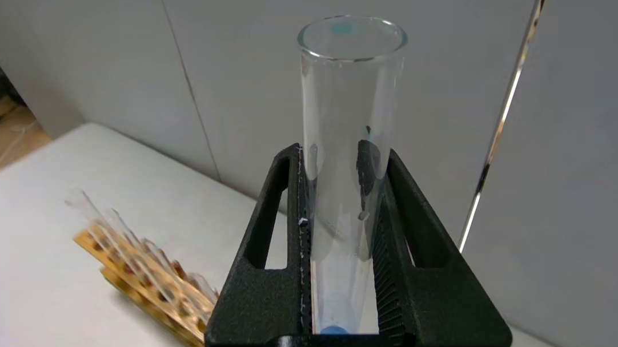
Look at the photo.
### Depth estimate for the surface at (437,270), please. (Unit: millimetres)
~122 mm

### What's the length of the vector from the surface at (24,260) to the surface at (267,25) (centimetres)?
~49.6 cm

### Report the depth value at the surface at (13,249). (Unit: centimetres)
~55.5 cm

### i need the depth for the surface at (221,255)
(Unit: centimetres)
~52.3 cm

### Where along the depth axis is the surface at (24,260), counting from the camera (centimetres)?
~53.7 cm

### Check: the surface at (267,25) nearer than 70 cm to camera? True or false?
true

